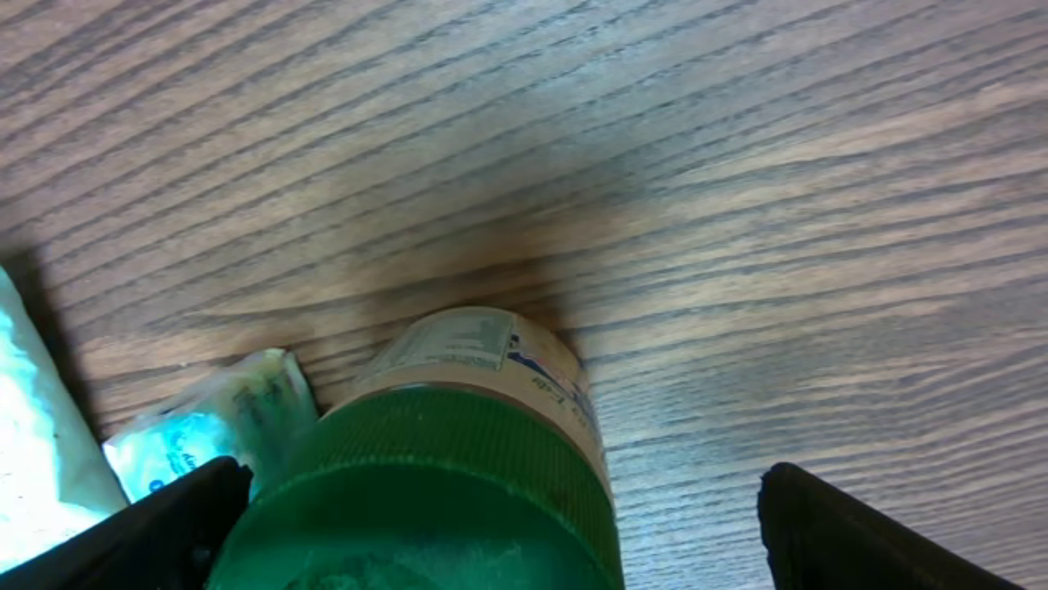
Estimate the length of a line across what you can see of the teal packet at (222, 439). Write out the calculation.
Real size: about 5.0 cm
Edges: (124, 492), (309, 394)
Size in the image = sqrt((309 - 124)^2 + (492 - 394)^2) = 209 px
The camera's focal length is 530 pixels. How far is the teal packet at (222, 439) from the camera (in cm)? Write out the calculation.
Distance from the camera = focal length * real size / size in the image = 530 * 5.0 / 209 = 12.7 cm
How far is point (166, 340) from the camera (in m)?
0.162
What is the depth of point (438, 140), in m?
0.144
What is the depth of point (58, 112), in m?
0.149
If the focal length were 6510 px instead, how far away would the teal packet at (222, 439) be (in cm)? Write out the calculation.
Distance from the camera = focal length * real size / size in the image = 6510 * 5.0 / 209 = 155.7 cm
